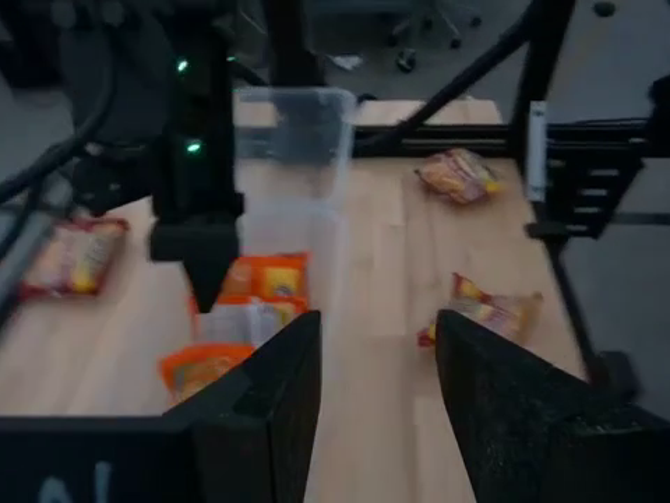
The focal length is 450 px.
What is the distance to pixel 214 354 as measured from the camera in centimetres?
41.7

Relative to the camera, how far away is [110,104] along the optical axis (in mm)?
245

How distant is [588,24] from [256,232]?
3.59m

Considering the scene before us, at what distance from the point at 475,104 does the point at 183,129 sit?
74.6cm

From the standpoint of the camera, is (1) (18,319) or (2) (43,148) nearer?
(1) (18,319)

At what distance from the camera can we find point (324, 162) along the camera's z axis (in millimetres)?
783

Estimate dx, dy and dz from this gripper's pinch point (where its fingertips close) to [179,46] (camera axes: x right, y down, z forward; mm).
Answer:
(-96, -131, 136)

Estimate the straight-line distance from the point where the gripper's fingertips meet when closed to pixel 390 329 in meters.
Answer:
0.47

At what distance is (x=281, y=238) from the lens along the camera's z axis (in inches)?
20.94

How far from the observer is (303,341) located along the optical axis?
8.6 centimetres

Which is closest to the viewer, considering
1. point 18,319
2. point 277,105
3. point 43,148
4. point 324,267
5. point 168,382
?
point 168,382

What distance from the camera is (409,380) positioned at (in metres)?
0.52

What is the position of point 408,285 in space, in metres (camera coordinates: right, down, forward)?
(0.099, 0.046, 0.611)

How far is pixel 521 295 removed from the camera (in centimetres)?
58.9

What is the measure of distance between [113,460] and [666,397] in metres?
1.80

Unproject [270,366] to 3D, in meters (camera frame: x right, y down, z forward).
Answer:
(-0.011, 0.019, 0.075)

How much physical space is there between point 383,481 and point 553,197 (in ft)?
1.93

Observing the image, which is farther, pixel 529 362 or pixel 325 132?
pixel 325 132

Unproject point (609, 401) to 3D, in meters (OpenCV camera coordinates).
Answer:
(0.039, 0.021, 0.063)

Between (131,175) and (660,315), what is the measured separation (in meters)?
1.88

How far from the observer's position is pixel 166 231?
278 millimetres

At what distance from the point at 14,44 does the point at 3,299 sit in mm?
2804

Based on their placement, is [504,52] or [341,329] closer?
[341,329]

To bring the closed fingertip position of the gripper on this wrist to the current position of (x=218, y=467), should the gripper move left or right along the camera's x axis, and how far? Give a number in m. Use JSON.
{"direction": "left", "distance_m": 0.023}

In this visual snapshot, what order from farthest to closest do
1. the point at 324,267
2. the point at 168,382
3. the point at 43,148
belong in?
the point at 43,148, the point at 324,267, the point at 168,382

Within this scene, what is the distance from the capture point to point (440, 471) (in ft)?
1.49

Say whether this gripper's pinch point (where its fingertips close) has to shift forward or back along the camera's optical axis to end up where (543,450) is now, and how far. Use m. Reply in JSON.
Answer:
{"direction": "back", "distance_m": 0.049}
